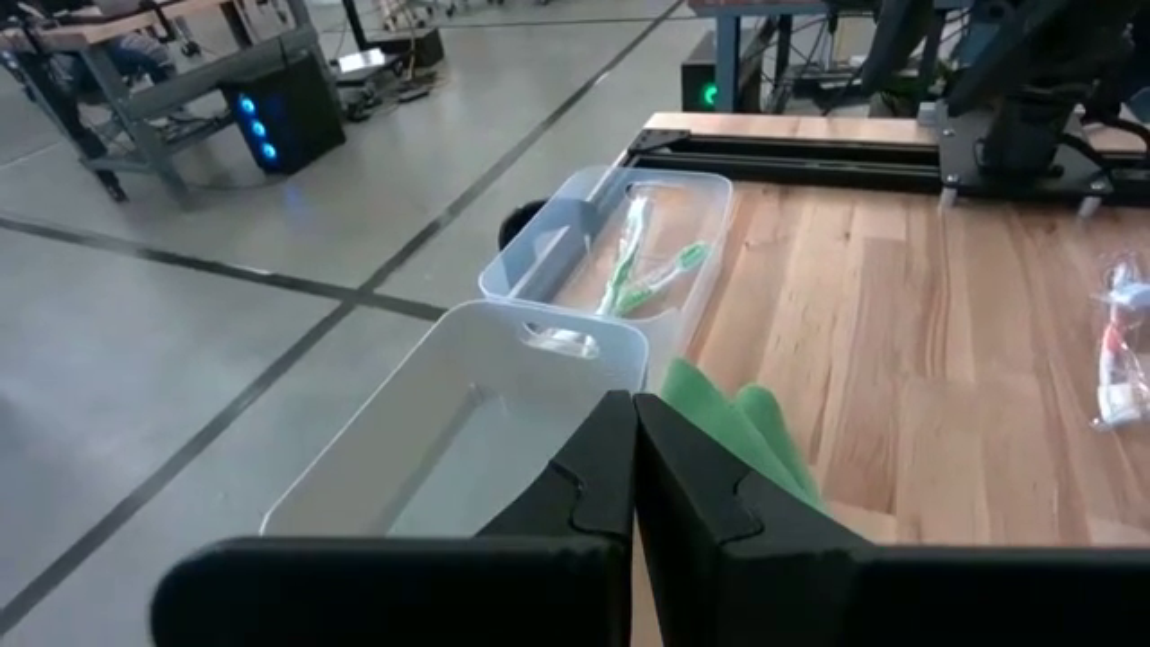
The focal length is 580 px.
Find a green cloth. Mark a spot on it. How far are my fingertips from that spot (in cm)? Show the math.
Where the fingertips would meet: at (632, 429), depth ≈ 11.0 cm
Green cloth: at (744, 425), depth ≈ 34.8 cm
Ahead = object depth − fingertip depth = 34.8 − 11.0 = 23.8 cm
Right of the fingertips ≈ 8.9 cm
Down from the fingertips ≈ 3.9 cm
Distance = √(ahead² + right² + down²) = √(23.8² + 8.9² + 3.9²) = 25.7 cm
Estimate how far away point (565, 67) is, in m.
4.146
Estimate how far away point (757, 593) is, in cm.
5.0
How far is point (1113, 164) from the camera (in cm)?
51.5
